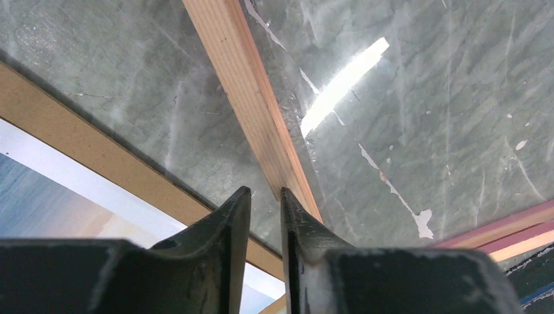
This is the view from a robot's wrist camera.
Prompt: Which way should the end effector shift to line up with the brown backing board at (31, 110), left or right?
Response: I'd say left.

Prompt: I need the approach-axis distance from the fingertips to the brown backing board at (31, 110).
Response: Something like 1.5 cm.

